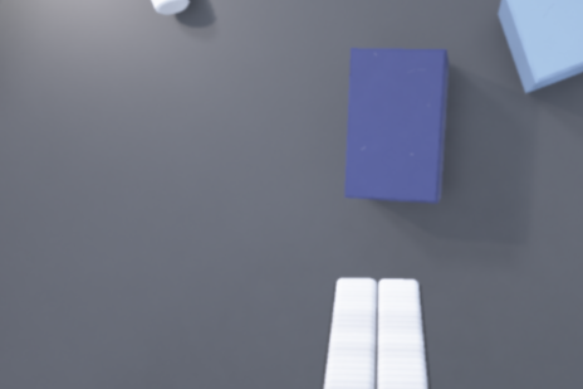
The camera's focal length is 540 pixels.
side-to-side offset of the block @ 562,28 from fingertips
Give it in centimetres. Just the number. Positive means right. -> +7.0
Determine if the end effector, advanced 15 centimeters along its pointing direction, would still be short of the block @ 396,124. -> no
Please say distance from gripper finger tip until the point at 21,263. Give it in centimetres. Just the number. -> 25.8
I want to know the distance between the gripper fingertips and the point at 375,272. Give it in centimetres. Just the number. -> 13.0
